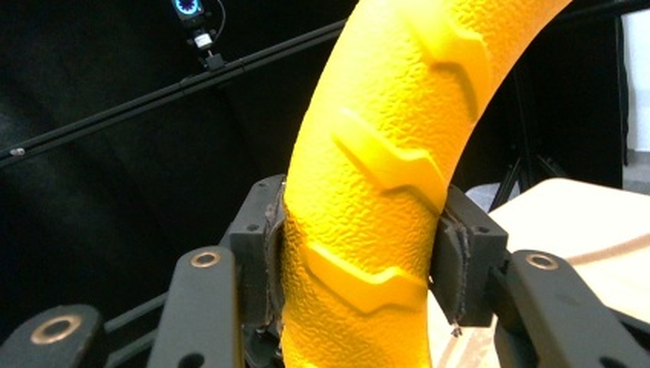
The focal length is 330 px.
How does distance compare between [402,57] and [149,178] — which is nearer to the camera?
[402,57]

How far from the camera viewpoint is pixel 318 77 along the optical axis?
1.163 metres

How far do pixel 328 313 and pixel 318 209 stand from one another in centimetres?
2.6

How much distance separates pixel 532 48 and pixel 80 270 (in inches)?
65.25

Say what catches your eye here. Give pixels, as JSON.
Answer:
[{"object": "ring", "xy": [384, 190]}]

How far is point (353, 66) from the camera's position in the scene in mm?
74

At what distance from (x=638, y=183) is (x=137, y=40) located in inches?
75.57

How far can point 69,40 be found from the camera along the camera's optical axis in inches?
35.93

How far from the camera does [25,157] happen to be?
2.991 ft

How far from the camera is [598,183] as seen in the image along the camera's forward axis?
45.14 inches

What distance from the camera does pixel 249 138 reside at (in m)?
1.151

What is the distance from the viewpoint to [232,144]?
3.728 feet

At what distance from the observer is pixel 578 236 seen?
1.426 ft

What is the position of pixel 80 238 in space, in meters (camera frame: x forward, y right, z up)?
(1.045, -0.771, -0.173)

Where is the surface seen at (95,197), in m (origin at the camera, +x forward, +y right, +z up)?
(1.028, -0.710, -0.042)

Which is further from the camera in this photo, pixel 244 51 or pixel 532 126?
pixel 532 126

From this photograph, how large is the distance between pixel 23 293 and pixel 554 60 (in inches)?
72.54

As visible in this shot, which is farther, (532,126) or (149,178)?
(532,126)
